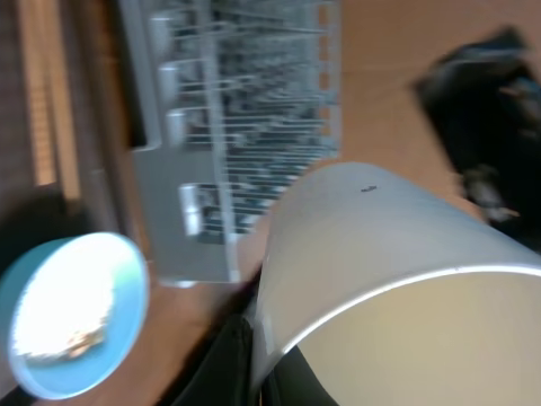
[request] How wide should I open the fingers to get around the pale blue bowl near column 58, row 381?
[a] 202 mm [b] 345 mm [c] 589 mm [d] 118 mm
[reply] [d] 118 mm
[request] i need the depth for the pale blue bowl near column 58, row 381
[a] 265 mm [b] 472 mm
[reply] [a] 265 mm
